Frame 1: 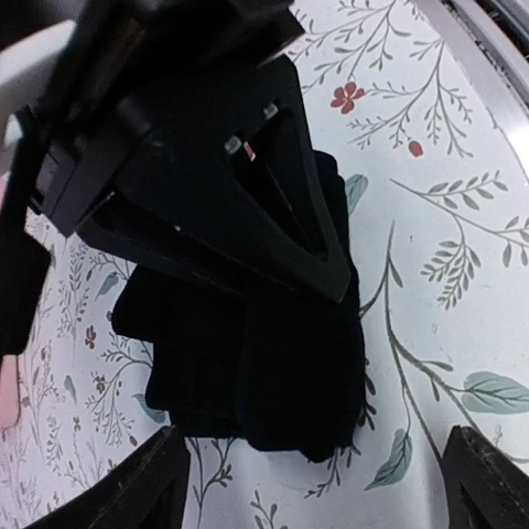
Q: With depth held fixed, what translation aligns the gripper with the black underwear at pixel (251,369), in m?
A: 0.021 m to the left and 0.006 m up.
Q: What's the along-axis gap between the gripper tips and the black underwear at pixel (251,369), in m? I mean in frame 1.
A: 0.027 m.
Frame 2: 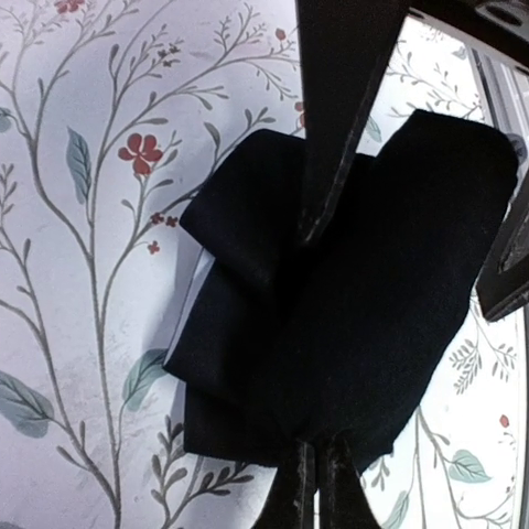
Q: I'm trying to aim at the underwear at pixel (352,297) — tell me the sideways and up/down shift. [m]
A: 0.009 m to the right and 0.038 m up.
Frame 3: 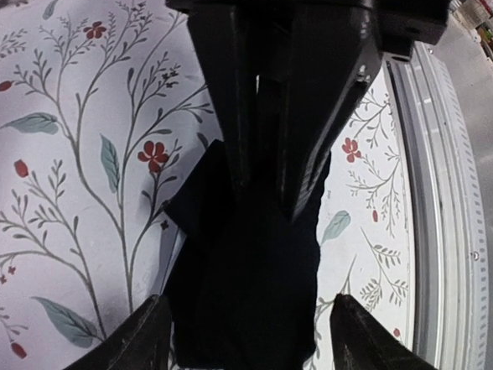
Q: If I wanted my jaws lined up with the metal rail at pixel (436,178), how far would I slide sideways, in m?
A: 0.177 m to the right.
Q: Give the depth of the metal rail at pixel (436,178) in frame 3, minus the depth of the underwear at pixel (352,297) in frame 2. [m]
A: 0.139 m.
